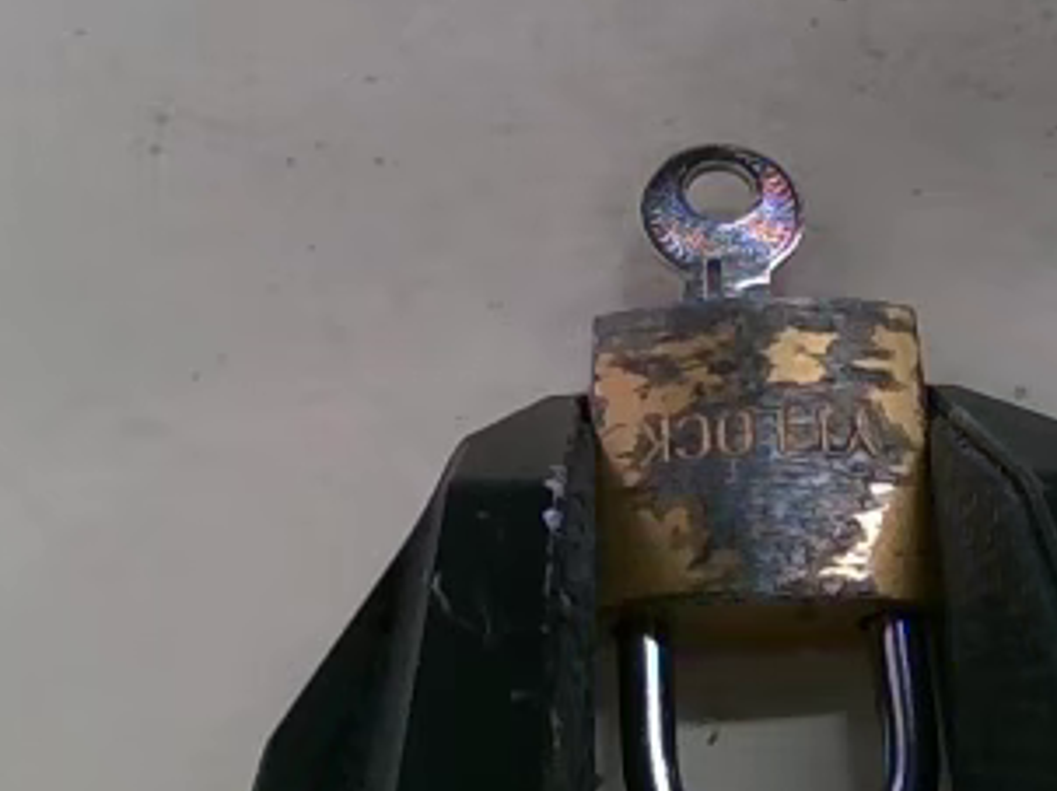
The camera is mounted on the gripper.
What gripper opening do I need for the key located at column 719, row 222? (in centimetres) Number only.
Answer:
1.1
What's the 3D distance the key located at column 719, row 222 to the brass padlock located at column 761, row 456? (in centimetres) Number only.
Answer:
2.4
